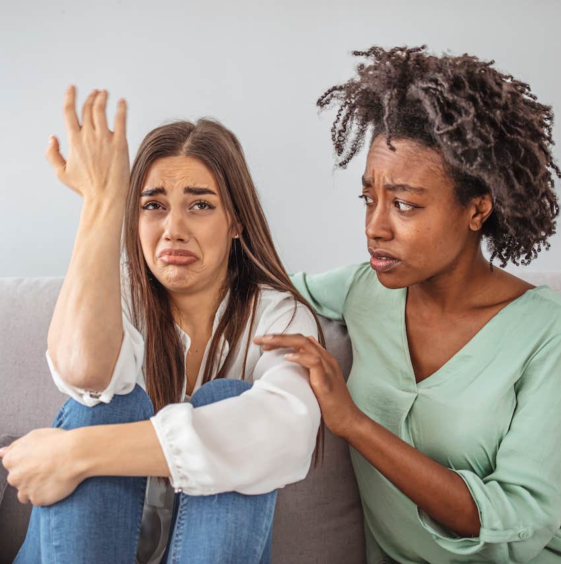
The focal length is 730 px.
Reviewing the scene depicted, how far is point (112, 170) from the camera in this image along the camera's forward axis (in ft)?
3.59

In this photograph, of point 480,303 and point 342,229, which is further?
point 342,229

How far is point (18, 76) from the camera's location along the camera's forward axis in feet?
6.49

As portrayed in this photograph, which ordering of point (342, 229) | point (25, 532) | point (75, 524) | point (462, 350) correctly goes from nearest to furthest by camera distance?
point (75, 524) → point (462, 350) → point (25, 532) → point (342, 229)

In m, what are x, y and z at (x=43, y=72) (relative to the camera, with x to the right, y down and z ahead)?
(-0.64, -0.57, 1.97)

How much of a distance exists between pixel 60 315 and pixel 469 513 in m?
0.70

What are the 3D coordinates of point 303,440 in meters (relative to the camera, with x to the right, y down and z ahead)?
(0.03, 0.23, 1.07)

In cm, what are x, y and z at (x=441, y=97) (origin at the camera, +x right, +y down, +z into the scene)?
(25, -29, 114)

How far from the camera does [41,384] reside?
5.14ft

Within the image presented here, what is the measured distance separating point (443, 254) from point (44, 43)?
52.2 inches

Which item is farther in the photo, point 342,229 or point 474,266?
point 342,229

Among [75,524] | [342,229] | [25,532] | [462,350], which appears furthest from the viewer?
[342,229]

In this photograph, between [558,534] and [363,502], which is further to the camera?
[363,502]

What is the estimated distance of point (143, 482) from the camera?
1121 millimetres

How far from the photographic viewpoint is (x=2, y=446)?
4.81 feet

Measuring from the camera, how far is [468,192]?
46.9 inches

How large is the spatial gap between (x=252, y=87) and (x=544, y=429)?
1.16m

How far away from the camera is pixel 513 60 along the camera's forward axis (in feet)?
5.94

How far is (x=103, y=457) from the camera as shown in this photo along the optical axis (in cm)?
102

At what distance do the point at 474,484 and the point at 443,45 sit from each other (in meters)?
1.15

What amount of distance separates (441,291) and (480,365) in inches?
6.1

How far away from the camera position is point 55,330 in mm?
1119

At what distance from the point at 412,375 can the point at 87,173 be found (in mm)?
650
